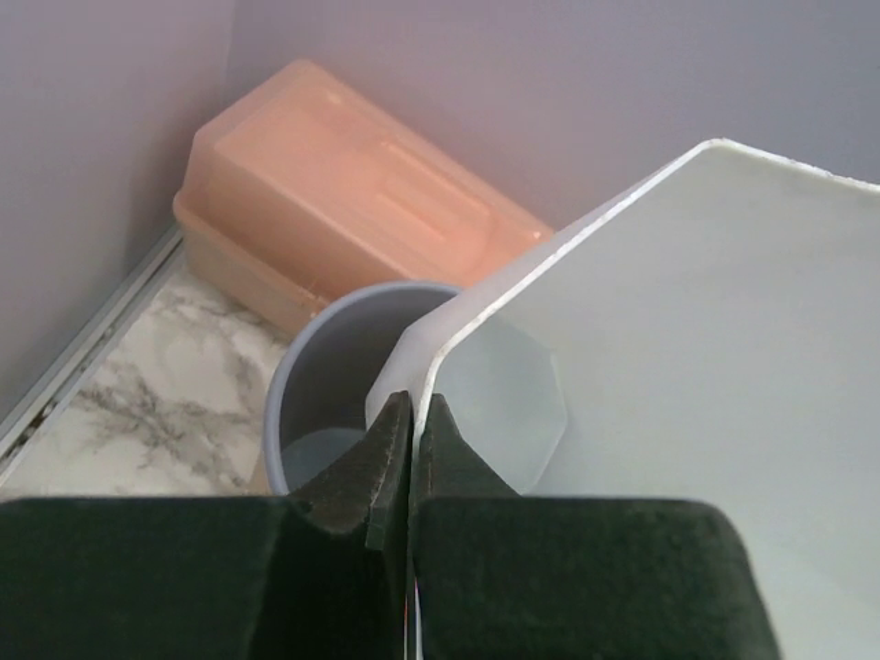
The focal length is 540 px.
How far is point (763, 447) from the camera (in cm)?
20.9
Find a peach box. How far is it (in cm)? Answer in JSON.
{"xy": [312, 200], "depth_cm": 50.2}
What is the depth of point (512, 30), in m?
0.526
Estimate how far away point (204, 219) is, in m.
0.541
